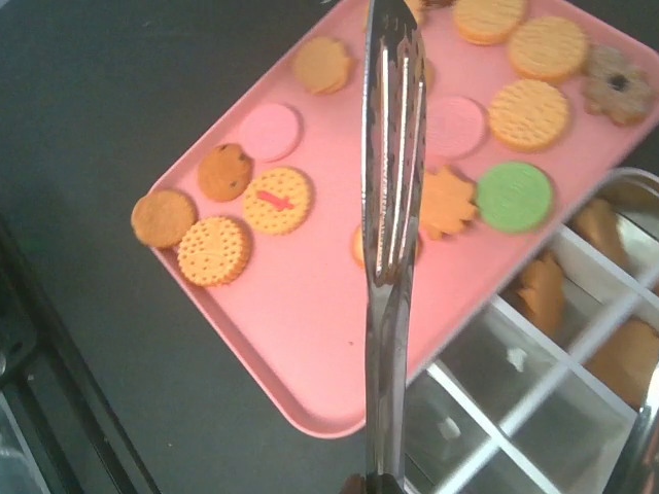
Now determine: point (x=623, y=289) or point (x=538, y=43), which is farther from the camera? point (x=538, y=43)
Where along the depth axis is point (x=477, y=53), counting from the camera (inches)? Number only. 11.5
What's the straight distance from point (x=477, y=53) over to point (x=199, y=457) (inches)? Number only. 12.4
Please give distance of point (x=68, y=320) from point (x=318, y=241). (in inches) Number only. 7.7
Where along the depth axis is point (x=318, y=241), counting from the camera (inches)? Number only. 11.4
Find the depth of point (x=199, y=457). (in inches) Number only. 10.9
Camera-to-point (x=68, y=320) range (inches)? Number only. 13.1
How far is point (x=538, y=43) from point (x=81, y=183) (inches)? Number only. 13.7
